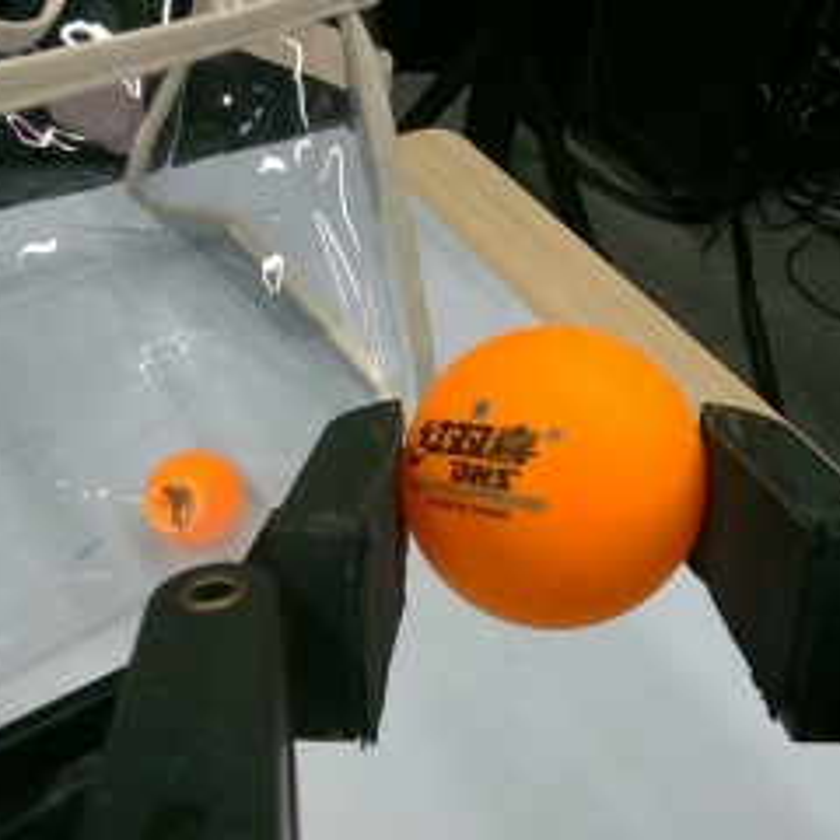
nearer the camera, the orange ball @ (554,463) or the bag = the orange ball
